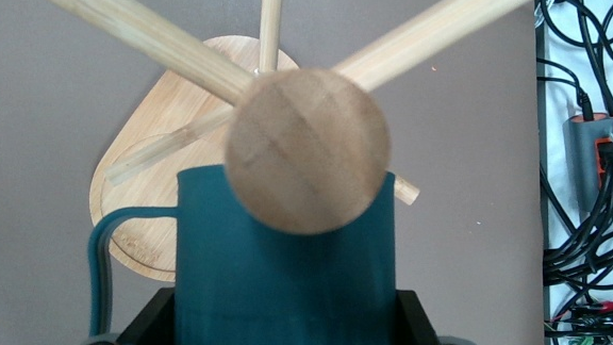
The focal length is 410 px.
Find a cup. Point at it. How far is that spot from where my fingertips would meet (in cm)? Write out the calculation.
Where the fingertips would meet: pixel (287, 318), depth ≈ 16.4 cm
Cup: pixel (284, 316), depth ≈ 11.2 cm
Forward = object depth - fingertip depth = 11.2 - 16.4 = -5.2 cm
Right of the fingertips ≈ 0.3 cm
Down from the fingertips ≈ -2.0 cm
Total distance = sqrt(forward^2 + right^2 + down^2) = sqrt((-5.2)^2 + 0.3^2 + (-2.0)^2) = 5.6 cm
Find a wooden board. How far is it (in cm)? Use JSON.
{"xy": [143, 245], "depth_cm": 34.2}
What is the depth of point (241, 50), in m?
0.32
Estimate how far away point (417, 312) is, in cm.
13.5
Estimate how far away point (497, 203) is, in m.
0.40
